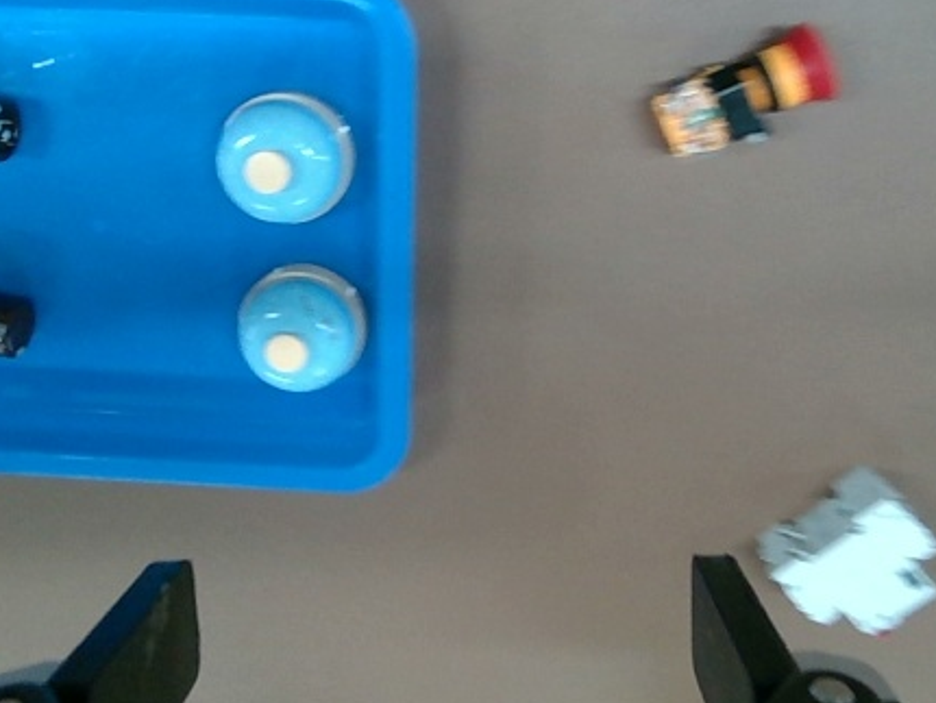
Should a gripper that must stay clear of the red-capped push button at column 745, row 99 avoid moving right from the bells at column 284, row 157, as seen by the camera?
yes
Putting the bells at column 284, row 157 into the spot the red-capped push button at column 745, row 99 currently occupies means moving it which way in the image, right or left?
right
